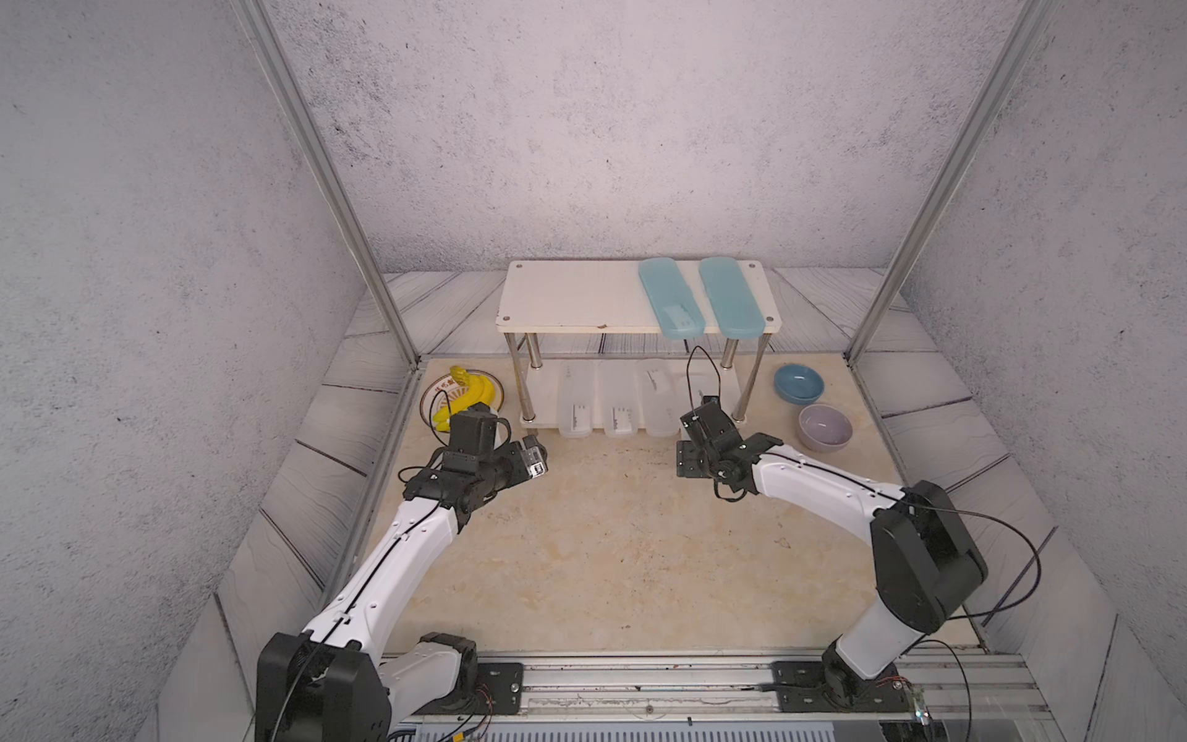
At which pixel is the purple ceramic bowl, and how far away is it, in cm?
(824, 428), 105.1 cm
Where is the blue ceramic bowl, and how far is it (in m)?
(797, 383), 1.148 m
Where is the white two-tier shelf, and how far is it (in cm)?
(590, 353), 127.2 cm
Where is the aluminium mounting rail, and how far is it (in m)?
(746, 697), 0.744 m
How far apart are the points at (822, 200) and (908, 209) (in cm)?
18.5
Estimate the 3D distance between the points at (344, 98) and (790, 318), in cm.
105.2
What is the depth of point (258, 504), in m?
0.725
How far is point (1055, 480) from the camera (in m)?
0.714
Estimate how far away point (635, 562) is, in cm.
88.8
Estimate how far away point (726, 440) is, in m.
0.712
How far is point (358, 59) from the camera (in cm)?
76.9
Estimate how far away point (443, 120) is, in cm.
84.1
